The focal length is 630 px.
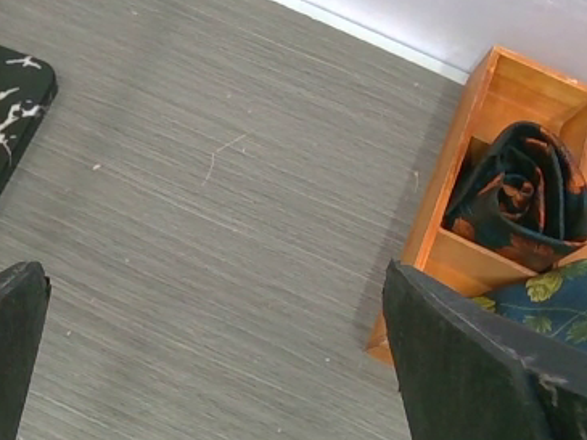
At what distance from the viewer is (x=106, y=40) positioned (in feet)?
1.627

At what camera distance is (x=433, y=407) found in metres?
0.121

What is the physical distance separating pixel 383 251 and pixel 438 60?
190 millimetres

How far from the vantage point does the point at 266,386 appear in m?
0.424

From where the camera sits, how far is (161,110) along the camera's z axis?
0.483 meters

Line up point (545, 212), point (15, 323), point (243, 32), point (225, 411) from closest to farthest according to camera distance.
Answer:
point (15, 323)
point (225, 411)
point (545, 212)
point (243, 32)

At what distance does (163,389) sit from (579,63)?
40.9cm

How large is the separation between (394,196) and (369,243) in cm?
4.6

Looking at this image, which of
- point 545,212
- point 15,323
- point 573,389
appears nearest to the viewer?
point 573,389

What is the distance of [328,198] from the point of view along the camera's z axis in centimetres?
48.6

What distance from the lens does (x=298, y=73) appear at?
0.522 m

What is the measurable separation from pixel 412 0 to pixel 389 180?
0.509 feet

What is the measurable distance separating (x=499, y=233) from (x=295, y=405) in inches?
6.88

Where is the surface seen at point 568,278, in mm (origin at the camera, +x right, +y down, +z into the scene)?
(175, 37, 427)

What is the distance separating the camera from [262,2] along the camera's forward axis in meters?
0.541

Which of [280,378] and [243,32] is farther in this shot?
[243,32]

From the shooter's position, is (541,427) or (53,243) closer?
(541,427)

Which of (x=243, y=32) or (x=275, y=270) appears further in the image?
(x=243, y=32)

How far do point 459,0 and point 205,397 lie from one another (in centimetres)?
36.1

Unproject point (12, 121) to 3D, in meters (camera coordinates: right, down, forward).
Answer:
(-0.203, -0.071, 0.435)

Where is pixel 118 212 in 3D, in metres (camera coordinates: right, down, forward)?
(-0.127, -0.005, 0.446)

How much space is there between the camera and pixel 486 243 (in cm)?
44.0

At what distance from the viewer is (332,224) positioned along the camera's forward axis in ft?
1.571
